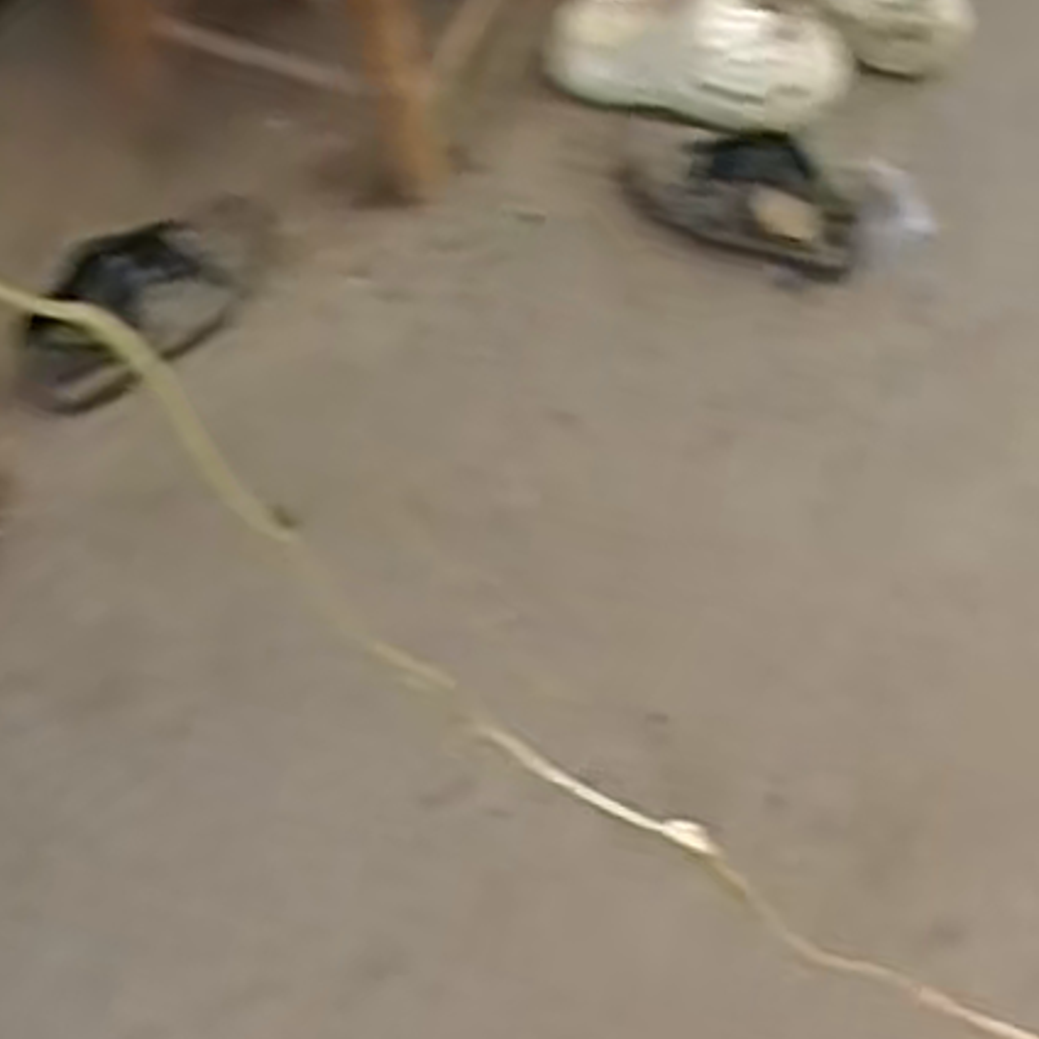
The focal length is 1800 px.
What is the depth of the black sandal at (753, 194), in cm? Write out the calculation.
Edges: (624, 152), (858, 227)
Real size ~ 21.4 cm
Apparent size = sqrt((858 - 624)**2 + (227 - 152)**2) = 246 px
Distance from the camera = focal length * real size / apparent size = 1800 * 21.4 / 246 = 156.6 cm
